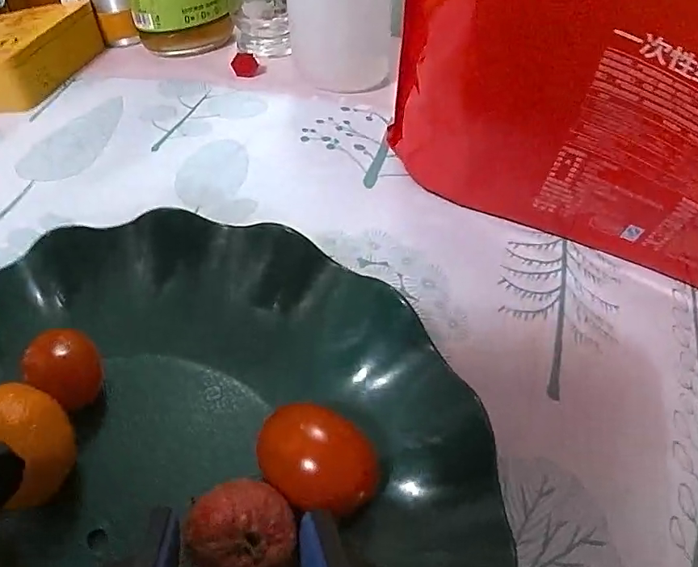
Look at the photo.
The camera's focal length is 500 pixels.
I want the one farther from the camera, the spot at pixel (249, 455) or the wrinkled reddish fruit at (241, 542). The spot at pixel (249, 455).
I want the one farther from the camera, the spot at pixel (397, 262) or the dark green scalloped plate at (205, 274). The spot at pixel (397, 262).
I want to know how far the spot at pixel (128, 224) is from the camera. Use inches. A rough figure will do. Approximately 7 in.
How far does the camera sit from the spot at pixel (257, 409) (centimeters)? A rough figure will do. Approximately 15 cm.
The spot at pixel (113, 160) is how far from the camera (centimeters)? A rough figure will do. Approximately 24 cm.
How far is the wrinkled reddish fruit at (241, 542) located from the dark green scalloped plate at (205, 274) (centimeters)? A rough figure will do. Approximately 10 cm.
